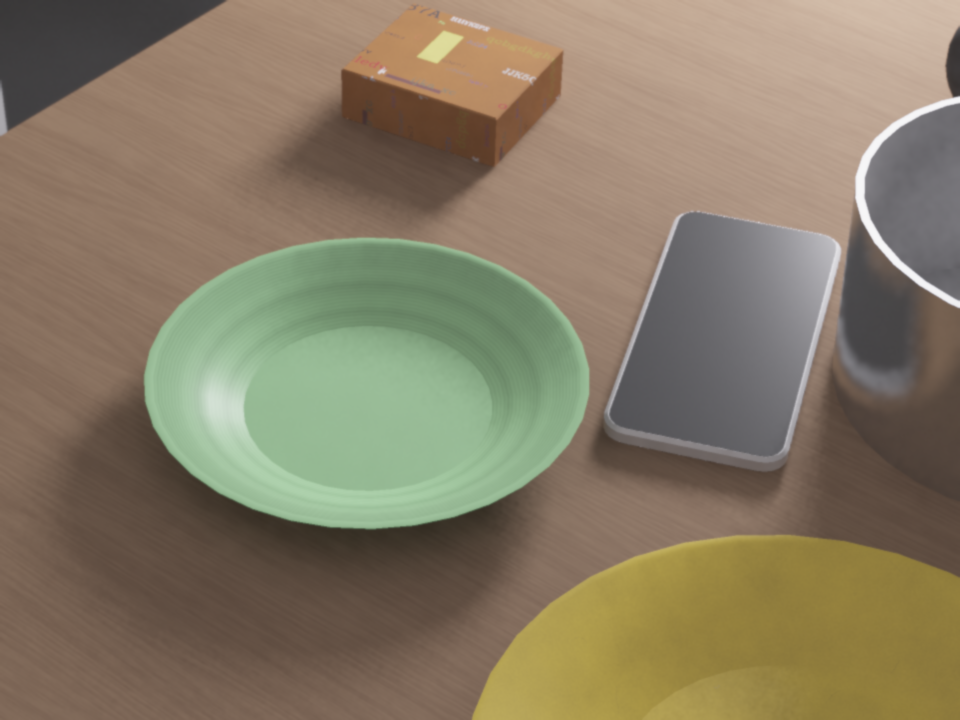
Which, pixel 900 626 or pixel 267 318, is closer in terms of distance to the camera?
pixel 900 626

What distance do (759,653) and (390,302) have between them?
245 mm

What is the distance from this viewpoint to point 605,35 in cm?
116.6

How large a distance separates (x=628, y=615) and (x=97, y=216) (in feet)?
1.145

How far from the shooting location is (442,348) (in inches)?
37.91

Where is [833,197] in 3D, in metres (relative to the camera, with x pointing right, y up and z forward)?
(0.168, 0.077, 1.062)

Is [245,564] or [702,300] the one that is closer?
[245,564]

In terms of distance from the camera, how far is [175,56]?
114.0cm

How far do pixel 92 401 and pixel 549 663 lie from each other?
0.804 ft

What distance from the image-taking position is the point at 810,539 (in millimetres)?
854

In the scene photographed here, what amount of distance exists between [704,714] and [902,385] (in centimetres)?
16.8

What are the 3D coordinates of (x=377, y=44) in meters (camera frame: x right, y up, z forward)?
(-0.050, 0.155, 1.101)

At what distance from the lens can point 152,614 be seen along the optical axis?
84.5 cm

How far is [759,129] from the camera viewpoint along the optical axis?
110.4 centimetres

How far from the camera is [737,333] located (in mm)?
969

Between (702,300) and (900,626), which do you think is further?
(702,300)

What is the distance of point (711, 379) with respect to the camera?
94.5cm
